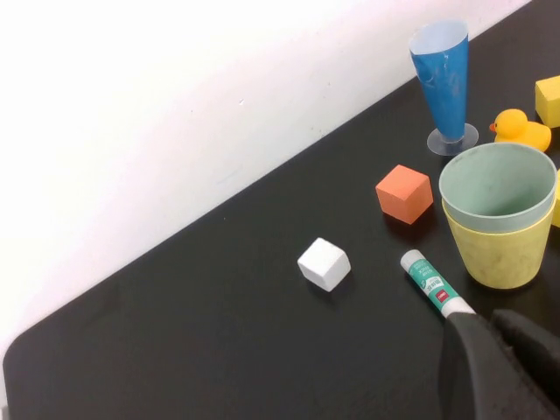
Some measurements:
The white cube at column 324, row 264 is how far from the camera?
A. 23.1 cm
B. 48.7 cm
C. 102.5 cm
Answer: B
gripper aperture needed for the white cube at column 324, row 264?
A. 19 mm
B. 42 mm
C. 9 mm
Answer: B
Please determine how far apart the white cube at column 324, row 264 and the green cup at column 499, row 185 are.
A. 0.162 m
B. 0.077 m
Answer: A
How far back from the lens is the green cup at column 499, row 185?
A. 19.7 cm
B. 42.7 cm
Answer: B
